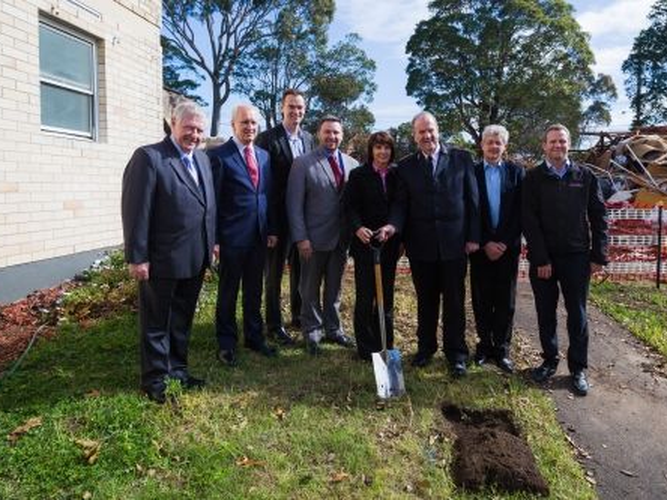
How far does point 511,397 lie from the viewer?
423 cm

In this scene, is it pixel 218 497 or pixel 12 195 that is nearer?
pixel 218 497

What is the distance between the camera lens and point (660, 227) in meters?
8.29

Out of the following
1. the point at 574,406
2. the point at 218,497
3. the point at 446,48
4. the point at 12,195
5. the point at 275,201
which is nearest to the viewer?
the point at 218,497

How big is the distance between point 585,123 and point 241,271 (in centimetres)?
3420

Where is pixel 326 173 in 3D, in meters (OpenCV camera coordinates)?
(-0.05, -0.63, 4.90)

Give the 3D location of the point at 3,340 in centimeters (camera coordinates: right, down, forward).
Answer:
(-297, 82, 564)

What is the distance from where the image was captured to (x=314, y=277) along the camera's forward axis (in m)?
5.11

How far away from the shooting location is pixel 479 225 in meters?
4.57

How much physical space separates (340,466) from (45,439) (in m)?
1.71

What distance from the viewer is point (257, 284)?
489 cm

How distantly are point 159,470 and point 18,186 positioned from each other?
15.0ft

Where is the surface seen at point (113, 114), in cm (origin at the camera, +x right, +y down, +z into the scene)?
(-299, -185, 841)

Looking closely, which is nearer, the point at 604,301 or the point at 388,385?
the point at 388,385

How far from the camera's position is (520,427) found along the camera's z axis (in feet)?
12.5

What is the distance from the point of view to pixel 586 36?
103ft

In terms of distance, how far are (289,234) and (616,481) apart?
3122mm

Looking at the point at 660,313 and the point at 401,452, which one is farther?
the point at 660,313

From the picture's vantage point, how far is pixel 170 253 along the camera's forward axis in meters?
3.98

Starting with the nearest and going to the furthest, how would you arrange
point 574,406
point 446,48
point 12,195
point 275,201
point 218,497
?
point 218,497 → point 574,406 → point 275,201 → point 12,195 → point 446,48

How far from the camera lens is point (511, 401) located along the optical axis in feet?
13.6

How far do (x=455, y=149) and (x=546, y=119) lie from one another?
28.6 m

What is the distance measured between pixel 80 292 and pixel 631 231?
8.25 meters
